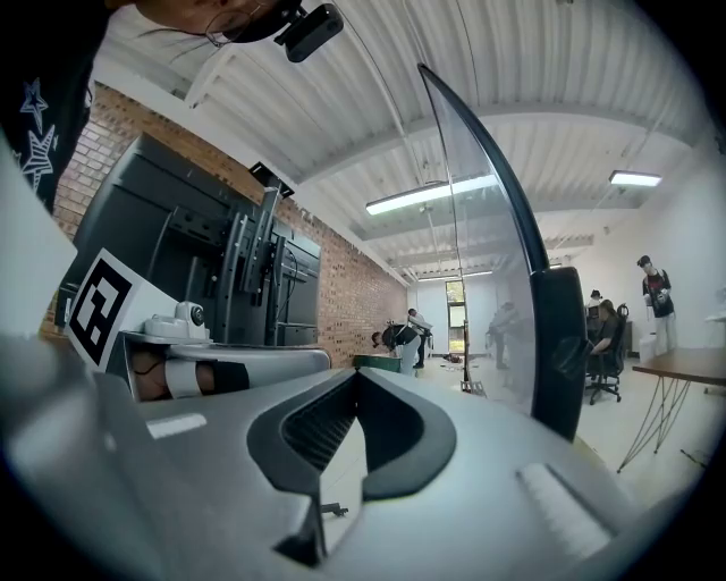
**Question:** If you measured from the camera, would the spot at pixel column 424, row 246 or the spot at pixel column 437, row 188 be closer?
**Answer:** the spot at pixel column 437, row 188

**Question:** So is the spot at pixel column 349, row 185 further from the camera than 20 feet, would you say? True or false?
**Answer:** false

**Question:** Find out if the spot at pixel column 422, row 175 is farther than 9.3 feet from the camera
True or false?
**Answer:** false

